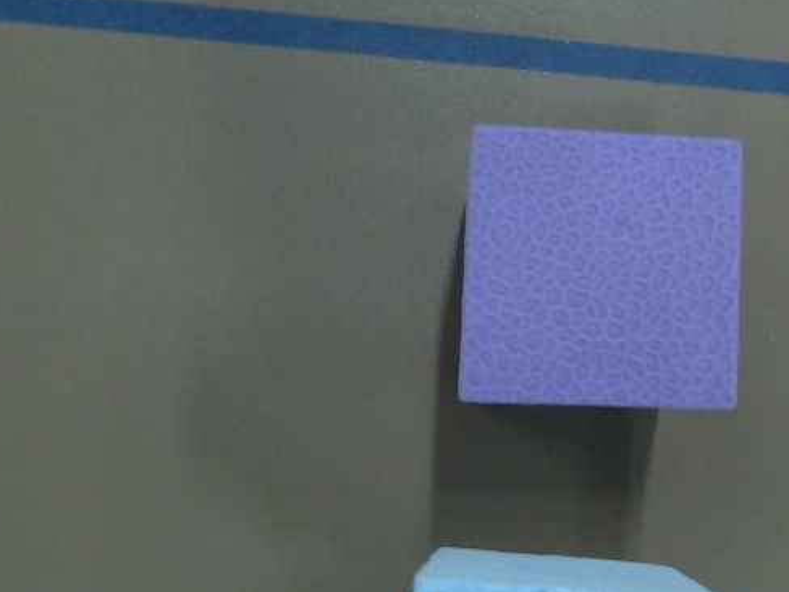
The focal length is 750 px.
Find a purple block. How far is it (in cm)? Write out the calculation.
Position in the image: (600, 264)
Opposite edges: (464, 263), (738, 272)
Apparent span = √((738 − 464)² + (272 − 263)²) = 274 px
Actual span ≈ 6.0 cm
Distance = focal length × actual span ÷ apparent span = 750 × 6.0 ÷ 274 = 16.4 cm
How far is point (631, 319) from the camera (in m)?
0.163
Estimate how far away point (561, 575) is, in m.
0.147
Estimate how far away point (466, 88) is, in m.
0.224
